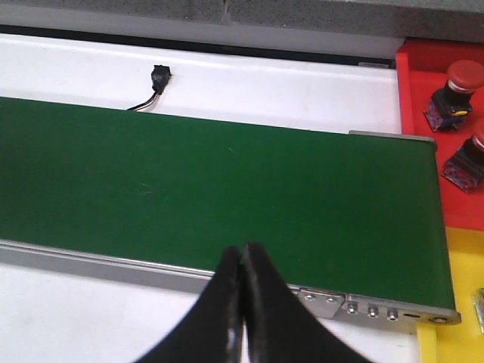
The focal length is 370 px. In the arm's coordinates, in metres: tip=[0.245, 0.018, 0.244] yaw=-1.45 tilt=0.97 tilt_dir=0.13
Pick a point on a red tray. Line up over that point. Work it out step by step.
Red tray: pixel (424, 60)
Going straight down, the gripper lands at: (255, 361)
Error right in the picture ≈ 0.219 m
Error up in the picture ≈ 0.336 m
Picture right, in the arm's axes = (cos(yaw), sin(yaw)) = (cos(-1.45), sin(-1.45)) = (0.121, -0.993)
Picture up, in the arm's axes = (-sin(yaw), cos(yaw)) = (0.993, 0.121)
Move = error right * picture right + error up * picture up = 0.219 * (0.121, -0.993) + 0.336 * (0.993, 0.121) = (0.360, -0.177) m
New position = tip + move = (0.245, 0.018) + (0.360, -0.177) = (0.605, -0.159) m
Distance to move = sqrt(0.360^2 + (-0.177)^2) = 0.401 m
Lined up before moving (within 0.02 m)? 0.401 >= 0.02, so no
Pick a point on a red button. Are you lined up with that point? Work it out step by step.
Red button: pixel (466, 73)
Going straight down, the gripper lands at: (255, 361)
Error right in the picture ≈ 0.215 m
Error up in the picture ≈ 0.248 m
Picture right, in the arm's axes = (cos(yaw), sin(yaw)) = (cos(-1.45), sin(-1.45)) = (0.121, -0.993)
Picture up, in the arm's axes = (-sin(yaw), cos(yaw)) = (0.993, 0.121)
Move = error right * picture right + error up * picture up = 0.215 * (0.121, -0.993) + 0.248 * (0.993, 0.121) = (0.272, -0.183) m
New position = tip + move = (0.245, 0.018) + (0.272, -0.183) = (0.517, -0.165) m
Distance to move = sqrt(0.272^2 + (-0.183)^2) = 0.328 m
Lined up (within 0.02 m)? 0.328 >= 0.02, so no
